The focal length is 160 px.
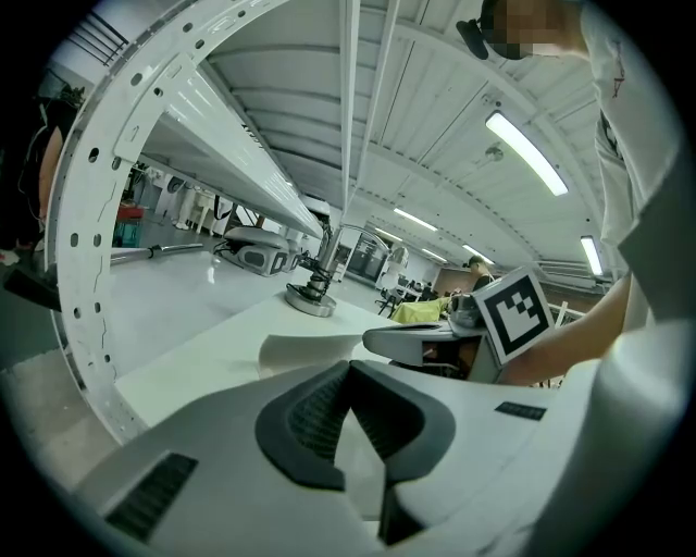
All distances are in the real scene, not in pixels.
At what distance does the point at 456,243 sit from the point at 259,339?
4.89 m

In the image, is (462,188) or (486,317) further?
(462,188)

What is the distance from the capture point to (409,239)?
394.1 cm

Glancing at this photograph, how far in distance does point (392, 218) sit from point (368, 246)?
36.53 inches

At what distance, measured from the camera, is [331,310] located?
1.447 feet

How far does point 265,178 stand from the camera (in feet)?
0.81

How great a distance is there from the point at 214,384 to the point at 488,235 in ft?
15.65

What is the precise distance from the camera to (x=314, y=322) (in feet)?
1.20

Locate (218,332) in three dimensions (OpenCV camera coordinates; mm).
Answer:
(-182, 80, 192)

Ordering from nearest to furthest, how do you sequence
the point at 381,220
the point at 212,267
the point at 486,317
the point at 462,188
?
1. the point at 486,317
2. the point at 212,267
3. the point at 462,188
4. the point at 381,220

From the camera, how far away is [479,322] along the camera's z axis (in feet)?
0.40

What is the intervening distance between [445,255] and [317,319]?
14.978 feet

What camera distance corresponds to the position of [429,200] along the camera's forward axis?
317.9 cm

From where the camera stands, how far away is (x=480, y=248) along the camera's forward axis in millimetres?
3980

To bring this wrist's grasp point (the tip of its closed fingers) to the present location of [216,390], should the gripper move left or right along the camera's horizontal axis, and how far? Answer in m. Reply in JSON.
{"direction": "left", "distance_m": 0.134}

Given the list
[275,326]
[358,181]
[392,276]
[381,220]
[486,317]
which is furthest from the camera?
[381,220]

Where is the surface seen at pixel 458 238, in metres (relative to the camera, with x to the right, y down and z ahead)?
(3.173, -1.064, 4.059)

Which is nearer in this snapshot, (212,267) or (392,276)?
(392,276)

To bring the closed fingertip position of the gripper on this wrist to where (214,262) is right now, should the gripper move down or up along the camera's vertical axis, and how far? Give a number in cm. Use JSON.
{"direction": "up", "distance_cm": 12.2}

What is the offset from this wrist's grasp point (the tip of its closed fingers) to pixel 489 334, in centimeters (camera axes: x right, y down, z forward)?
(10.6, -0.7, -0.8)

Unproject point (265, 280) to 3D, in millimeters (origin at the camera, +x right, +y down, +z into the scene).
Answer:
(-428, 20, 826)

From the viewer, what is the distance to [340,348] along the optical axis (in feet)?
0.73

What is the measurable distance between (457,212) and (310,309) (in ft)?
12.89

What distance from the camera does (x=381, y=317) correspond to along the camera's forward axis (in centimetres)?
63.9

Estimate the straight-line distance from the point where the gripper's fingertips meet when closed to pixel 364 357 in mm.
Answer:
222

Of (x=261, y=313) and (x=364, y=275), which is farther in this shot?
(x=364, y=275)

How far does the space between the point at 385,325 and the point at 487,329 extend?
47.5 cm
